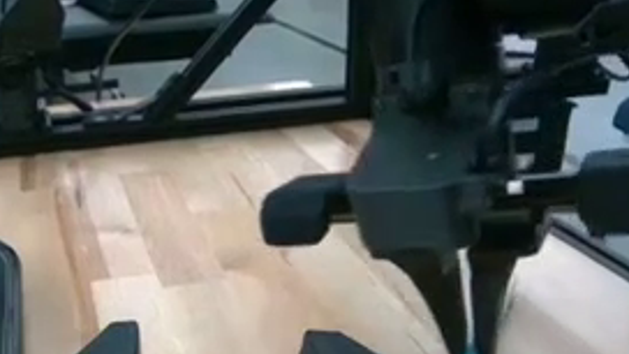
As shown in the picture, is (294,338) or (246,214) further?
(246,214)

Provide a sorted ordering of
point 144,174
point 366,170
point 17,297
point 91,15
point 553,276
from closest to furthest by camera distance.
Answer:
point 366,170 → point 17,297 → point 553,276 → point 144,174 → point 91,15

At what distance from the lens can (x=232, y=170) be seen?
671 mm

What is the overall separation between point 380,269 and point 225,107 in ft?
1.124

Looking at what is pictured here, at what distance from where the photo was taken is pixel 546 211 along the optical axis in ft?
1.170

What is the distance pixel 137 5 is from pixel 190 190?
521 mm

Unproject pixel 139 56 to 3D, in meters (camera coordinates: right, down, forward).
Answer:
(-0.243, -0.168, 1.028)

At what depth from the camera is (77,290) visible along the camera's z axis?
1.499 ft

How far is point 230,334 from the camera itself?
422 mm

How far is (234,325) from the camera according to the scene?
1.412 feet

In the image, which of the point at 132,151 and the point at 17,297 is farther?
the point at 132,151

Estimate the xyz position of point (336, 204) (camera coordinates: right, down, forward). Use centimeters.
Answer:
(0.9, 1.4, 38.8)

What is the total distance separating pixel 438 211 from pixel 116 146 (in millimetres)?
469

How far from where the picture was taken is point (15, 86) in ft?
2.199

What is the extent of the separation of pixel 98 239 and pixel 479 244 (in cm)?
28.3

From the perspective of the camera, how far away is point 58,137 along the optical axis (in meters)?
0.692

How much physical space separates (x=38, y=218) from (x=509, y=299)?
34.0 cm

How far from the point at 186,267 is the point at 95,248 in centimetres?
7.0

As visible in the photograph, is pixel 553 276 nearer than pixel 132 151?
Yes

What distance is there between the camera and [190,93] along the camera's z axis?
0.743 meters

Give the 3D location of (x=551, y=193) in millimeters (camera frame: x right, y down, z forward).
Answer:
(99, 8, 350)

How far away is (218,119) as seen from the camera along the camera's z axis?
75.8 centimetres

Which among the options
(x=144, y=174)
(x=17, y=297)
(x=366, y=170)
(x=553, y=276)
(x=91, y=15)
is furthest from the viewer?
(x=91, y=15)
